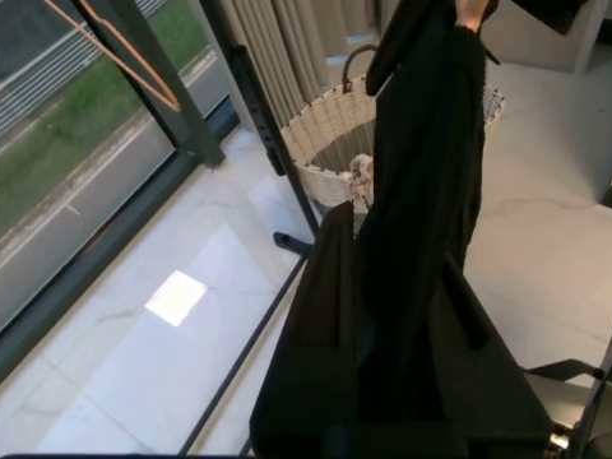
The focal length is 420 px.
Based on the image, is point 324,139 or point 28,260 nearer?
point 324,139

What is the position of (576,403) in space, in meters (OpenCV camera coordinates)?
(0.485, 0.313, 0.706)

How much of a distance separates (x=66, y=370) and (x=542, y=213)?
1.59m

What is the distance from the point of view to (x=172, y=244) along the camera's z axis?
1530mm

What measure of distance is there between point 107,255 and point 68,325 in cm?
25.9

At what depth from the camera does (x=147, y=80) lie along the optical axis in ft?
4.80

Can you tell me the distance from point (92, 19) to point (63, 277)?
2.749ft

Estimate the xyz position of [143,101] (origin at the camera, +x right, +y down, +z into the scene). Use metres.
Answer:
(-0.576, -0.454, 1.524)

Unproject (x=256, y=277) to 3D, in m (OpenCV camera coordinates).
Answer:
(-0.159, 0.159, 1.376)

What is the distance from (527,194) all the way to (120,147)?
1.42m

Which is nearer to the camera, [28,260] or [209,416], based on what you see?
[209,416]

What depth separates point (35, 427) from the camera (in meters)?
1.26

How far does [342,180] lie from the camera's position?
3.008 feet

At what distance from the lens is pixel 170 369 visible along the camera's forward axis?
1.27 metres

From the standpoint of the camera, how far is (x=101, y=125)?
4.698 feet

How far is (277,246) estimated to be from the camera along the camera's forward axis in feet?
4.66

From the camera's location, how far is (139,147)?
1.58m

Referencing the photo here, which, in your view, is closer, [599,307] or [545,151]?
[599,307]

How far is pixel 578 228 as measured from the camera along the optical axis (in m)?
1.25

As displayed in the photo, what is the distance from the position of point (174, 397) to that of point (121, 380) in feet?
0.61

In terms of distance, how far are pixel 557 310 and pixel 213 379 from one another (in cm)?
100.9
